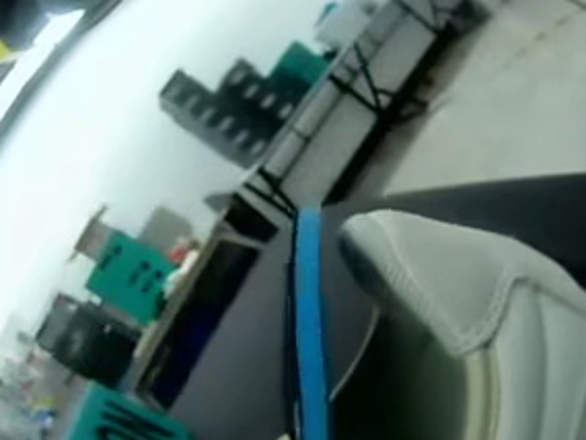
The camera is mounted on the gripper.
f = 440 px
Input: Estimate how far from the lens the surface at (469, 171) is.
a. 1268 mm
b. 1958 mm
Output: b
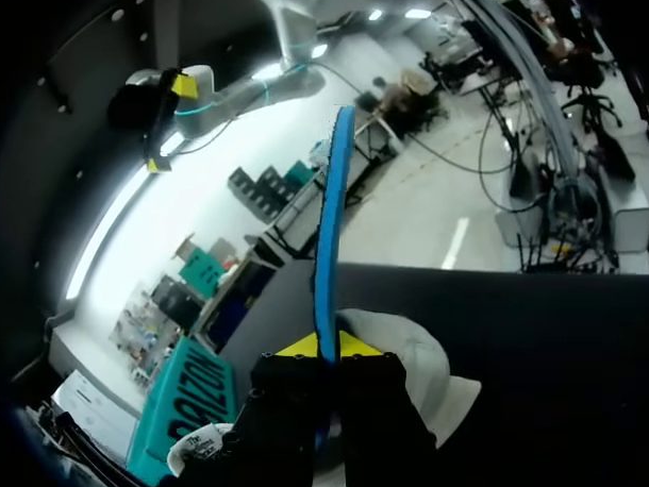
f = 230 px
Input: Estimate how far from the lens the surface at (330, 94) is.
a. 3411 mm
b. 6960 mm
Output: a
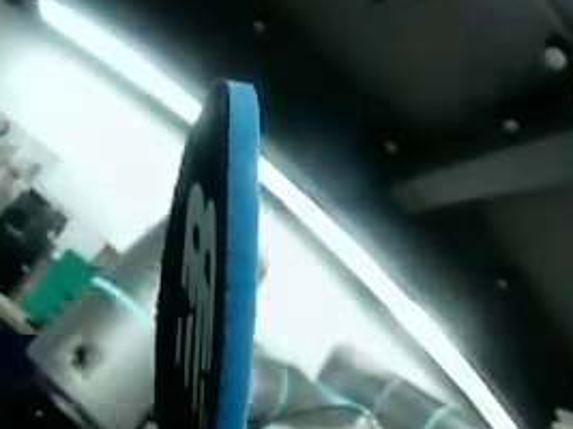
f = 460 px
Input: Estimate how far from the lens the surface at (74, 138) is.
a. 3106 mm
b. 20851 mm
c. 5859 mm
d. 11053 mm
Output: a
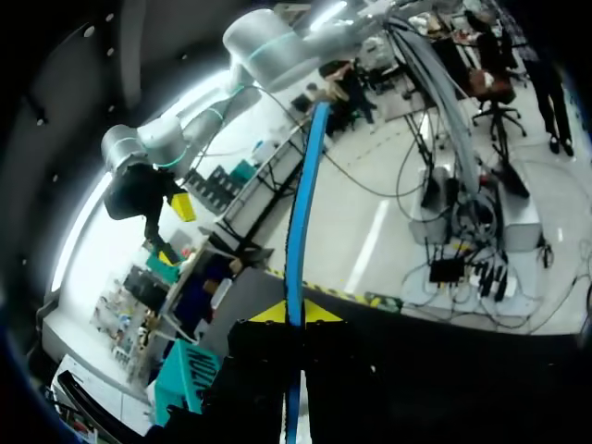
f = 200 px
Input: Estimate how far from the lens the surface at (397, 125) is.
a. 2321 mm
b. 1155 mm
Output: a
